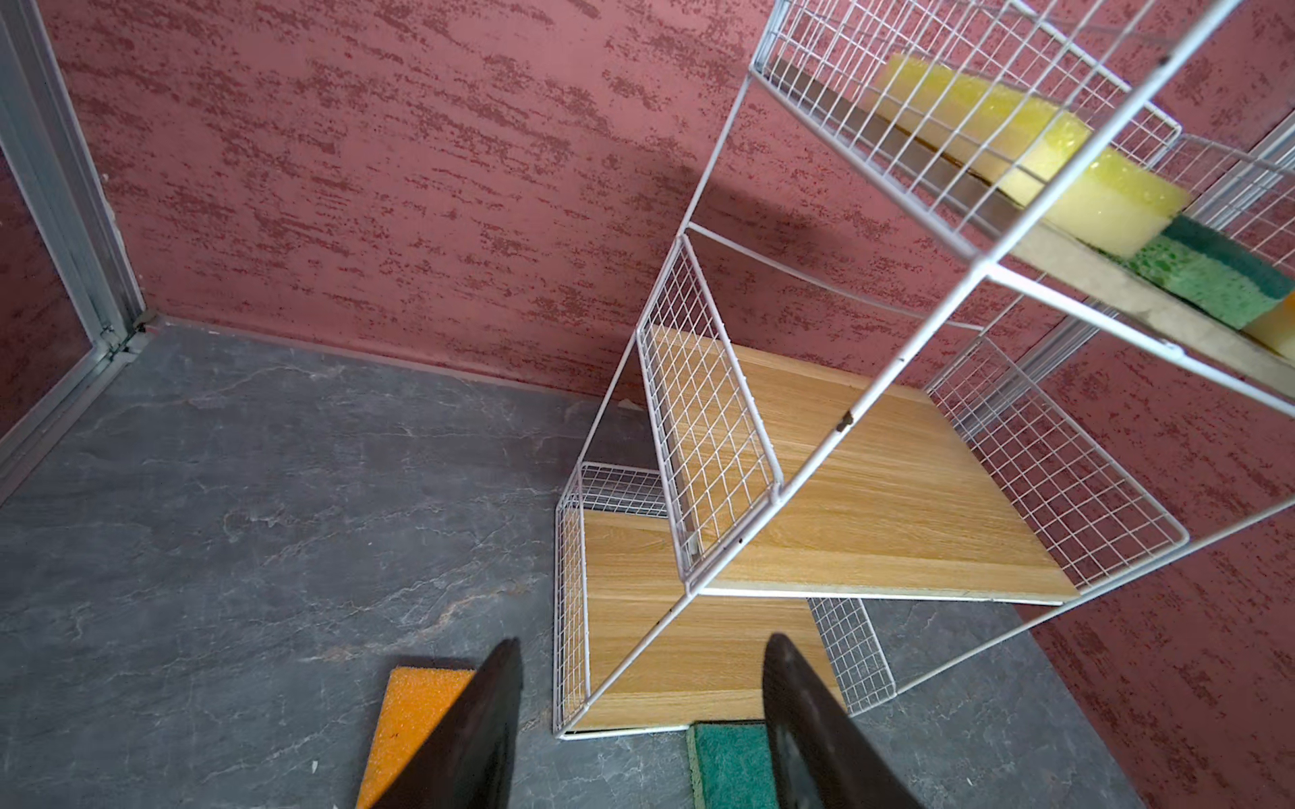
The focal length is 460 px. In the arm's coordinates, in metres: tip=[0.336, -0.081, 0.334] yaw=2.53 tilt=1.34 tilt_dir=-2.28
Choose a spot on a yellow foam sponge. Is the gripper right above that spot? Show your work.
Yellow foam sponge: at (425, 692)
Spot straight below the gripper: below the picture
Gap right in the picture ~ -0.043 m
Gap up in the picture ~ 0.084 m
Picture right, in the arm's axes = (cos(yaw), sin(yaw)) = (cos(2.53), sin(2.53)) = (-0.819, 0.574)
Picture up, in the arm's axes = (-sin(yaw), cos(yaw)) = (-0.574, -0.819)
Move = gap right * picture right + gap up * picture up = -0.043 * (-0.819, 0.574) + 0.084 * (-0.574, -0.819) = (-0.013, -0.093) m
Goal = tip + move = (0.336, -0.081) + (-0.013, -0.093) = (0.323, -0.174) m
Length of the move = sqrt((-0.013)**2 + (-0.093)**2) = 0.094 m
Lined up (within 0.02 m)? 0.094 >= 0.02, so no
